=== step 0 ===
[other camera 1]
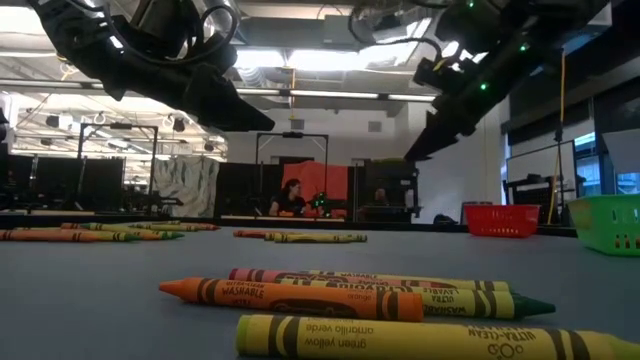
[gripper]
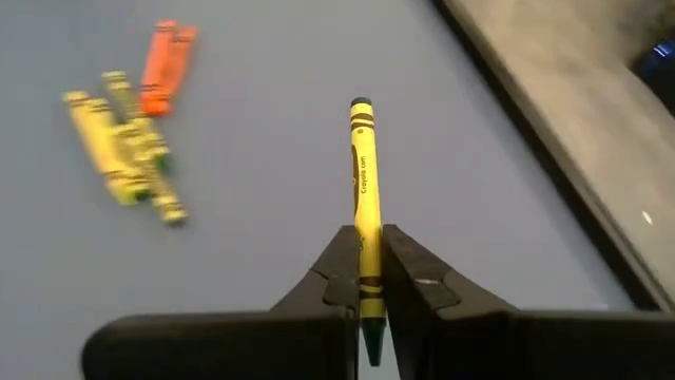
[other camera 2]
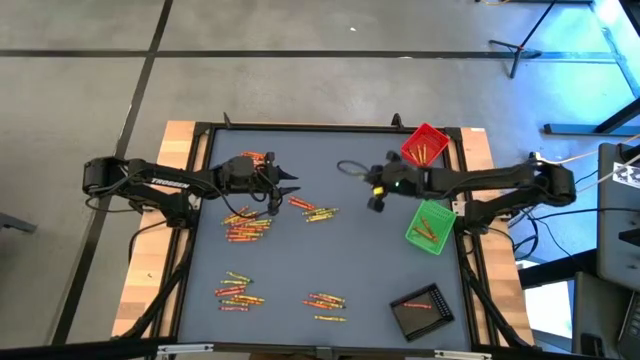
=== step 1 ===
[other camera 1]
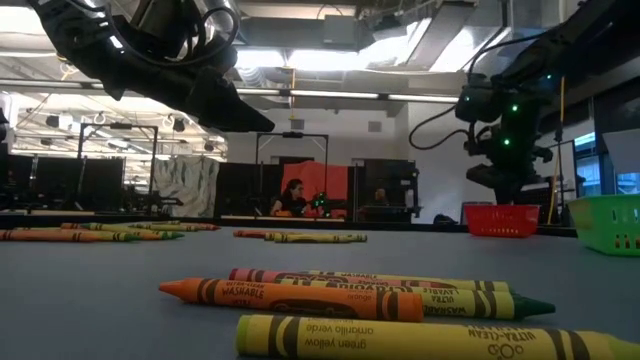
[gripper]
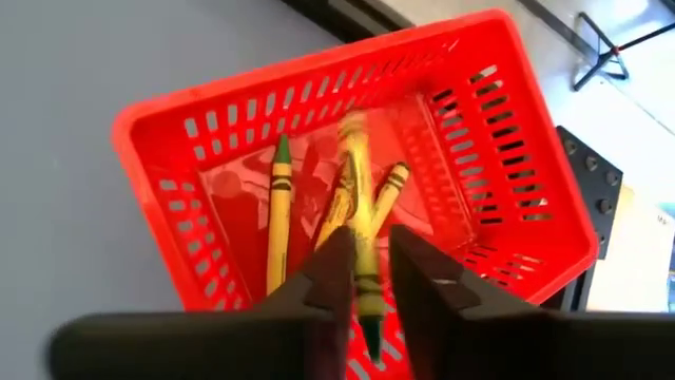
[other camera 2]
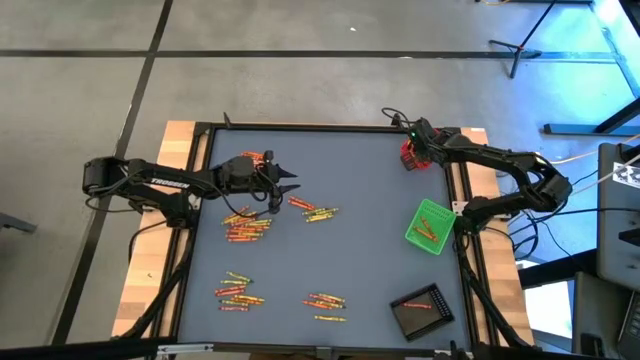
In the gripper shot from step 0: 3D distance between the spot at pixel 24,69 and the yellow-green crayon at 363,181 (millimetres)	262
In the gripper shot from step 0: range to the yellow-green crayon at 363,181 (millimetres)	113
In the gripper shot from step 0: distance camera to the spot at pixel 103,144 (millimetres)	215
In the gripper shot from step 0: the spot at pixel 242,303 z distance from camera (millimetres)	201
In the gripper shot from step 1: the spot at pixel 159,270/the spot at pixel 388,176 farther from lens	spot at pixel 388,176
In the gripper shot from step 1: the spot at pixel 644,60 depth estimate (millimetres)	1730
